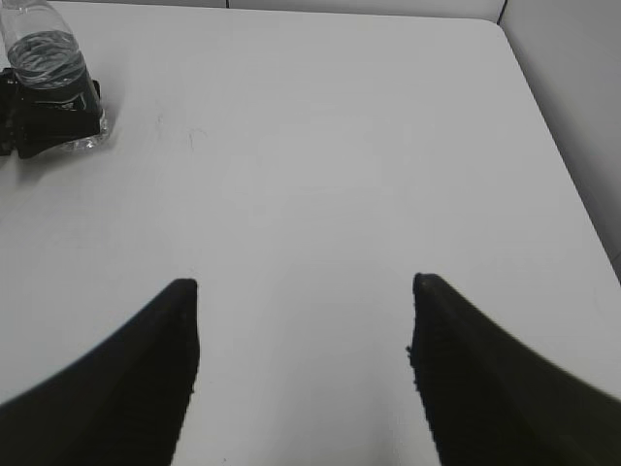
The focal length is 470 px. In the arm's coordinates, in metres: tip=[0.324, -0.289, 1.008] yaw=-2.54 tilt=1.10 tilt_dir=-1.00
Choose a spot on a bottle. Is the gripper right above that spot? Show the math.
Bottle: pixel (47, 54)
Where the gripper would land: below the image
Offset right in the image ≈ -0.209 m
Offset up in the image ≈ 0.312 m
Image right, in the arm's axes = (cos(yaw), sin(yaw)) = (cos(-2.54), sin(-2.54)) = (-0.824, -0.566)
Image up, in the arm's axes = (-sin(yaw), cos(yaw)) = (0.566, -0.824)
Move = offset right * image right + offset up * image up = -0.209 * (-0.824, -0.566) + 0.312 * (0.566, -0.824) = (0.349, -0.139) m
New position = tip + move = (0.324, -0.289) + (0.349, -0.139) = (0.673, -0.428) m
Length of the move = sqrt(0.349^2 + (-0.139)^2) = 0.376 m
Lined up (within 0.02 m)? 0.376 >= 0.02, so no
